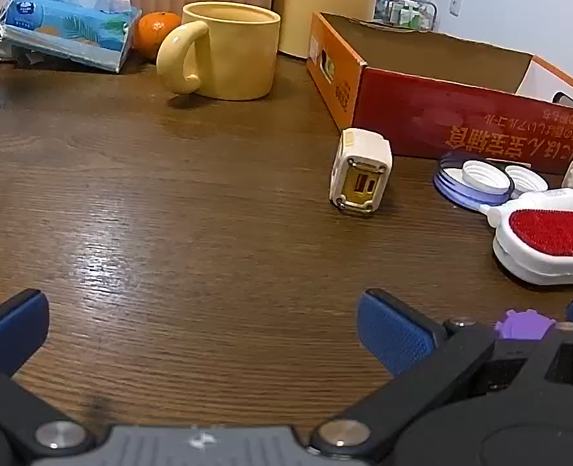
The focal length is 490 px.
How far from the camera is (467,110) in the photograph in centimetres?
37.5

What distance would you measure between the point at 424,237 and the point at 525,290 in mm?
77

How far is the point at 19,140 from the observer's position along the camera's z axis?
12.57 inches

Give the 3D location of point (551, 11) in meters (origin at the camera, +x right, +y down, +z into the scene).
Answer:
(0.843, -0.628, 1.210)

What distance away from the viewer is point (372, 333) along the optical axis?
13.7 centimetres

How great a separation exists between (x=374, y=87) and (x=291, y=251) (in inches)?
6.30

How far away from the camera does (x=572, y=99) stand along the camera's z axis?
51.2 cm

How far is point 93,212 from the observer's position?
26.7cm

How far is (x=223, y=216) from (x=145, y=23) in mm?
310

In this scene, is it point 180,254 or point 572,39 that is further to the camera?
point 572,39

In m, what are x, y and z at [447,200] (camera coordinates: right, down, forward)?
(0.121, -0.022, 0.350)

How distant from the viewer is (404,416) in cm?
7.1

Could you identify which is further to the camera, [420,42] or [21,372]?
[420,42]

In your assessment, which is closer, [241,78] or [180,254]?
[180,254]

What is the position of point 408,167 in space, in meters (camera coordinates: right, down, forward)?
(0.100, -0.051, 0.384)

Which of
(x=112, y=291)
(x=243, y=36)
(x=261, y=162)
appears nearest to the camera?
(x=112, y=291)

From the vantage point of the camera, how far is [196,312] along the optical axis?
22.4 centimetres

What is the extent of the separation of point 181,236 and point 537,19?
1500mm

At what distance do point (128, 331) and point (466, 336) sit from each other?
0.508 feet

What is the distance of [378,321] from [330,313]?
107 millimetres

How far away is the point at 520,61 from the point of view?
1.926ft

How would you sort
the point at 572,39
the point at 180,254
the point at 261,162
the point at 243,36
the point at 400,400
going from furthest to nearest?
1. the point at 572,39
2. the point at 243,36
3. the point at 261,162
4. the point at 180,254
5. the point at 400,400

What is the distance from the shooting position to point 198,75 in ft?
1.396
